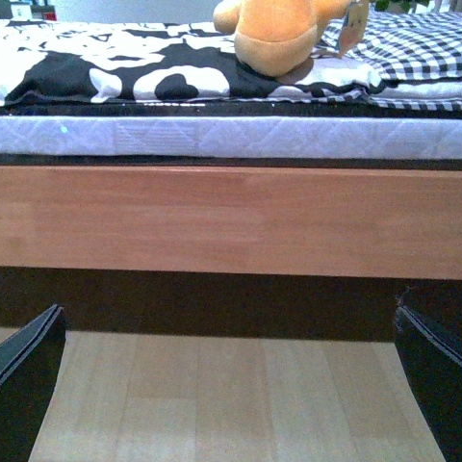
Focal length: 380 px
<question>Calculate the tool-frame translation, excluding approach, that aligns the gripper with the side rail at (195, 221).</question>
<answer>It's 9 mm left and 188 mm down in the gripper's frame.</answer>
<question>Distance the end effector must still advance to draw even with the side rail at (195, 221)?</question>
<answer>It's 408 mm.</answer>
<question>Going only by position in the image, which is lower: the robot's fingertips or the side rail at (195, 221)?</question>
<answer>In the image, the robot's fingertips appear lower than the side rail at (195, 221).</answer>
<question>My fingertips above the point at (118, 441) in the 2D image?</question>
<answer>Yes.</answer>
